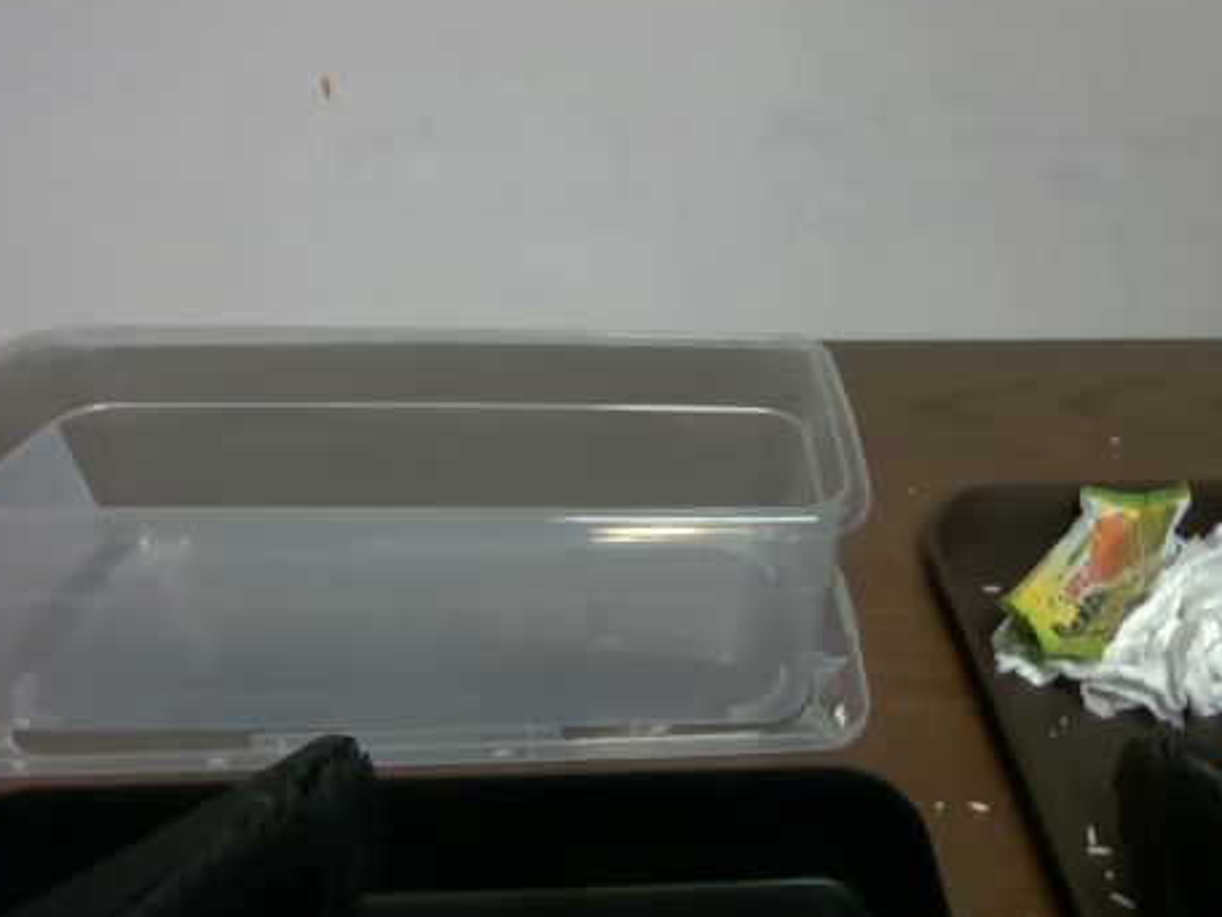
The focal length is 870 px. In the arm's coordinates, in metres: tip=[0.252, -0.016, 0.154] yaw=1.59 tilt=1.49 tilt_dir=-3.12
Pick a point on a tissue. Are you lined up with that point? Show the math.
Tissue: at (1185, 644)
Going straight down, the gripper lands: below the image
Offset right in the image ≈ 0.172 m
Offset up in the image ≈ 0.181 m
Image right, in the arm's axes = (cos(yaw), sin(yaw)) = (cos(1.59), sin(1.59)) = (-0.019, 1.000)
Image up, in the arm's axes = (-sin(yaw), cos(yaw)) = (-1.000, -0.019)
Move = offset right · image right + offset up · image up = 0.172 · (-0.019, 1.000) + 0.181 · (-1.000, -0.019) = (-0.184, 0.169) m
New position = tip + move = (0.252, -0.016) + (-0.184, 0.169) = (0.068, 0.153) m
Length of the move = √((-0.184)² + 0.169²) = 0.250 m
Lined up (within 0.02 m)? 0.250 ≥ 0.02, so no
